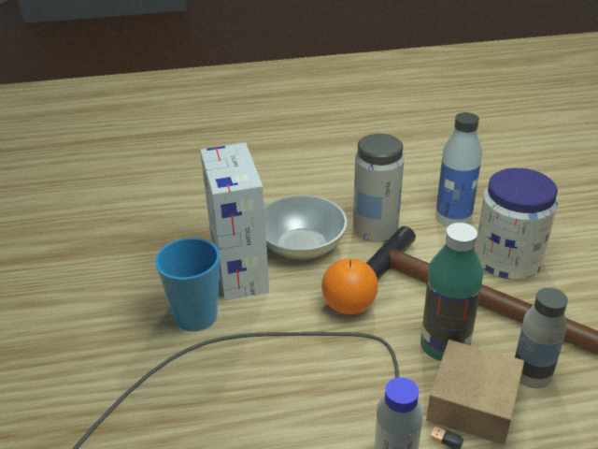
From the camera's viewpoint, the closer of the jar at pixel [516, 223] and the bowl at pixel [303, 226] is the jar.
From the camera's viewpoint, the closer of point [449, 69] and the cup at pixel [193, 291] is the cup at pixel [193, 291].
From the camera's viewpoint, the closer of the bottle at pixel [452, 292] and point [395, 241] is the bottle at pixel [452, 292].
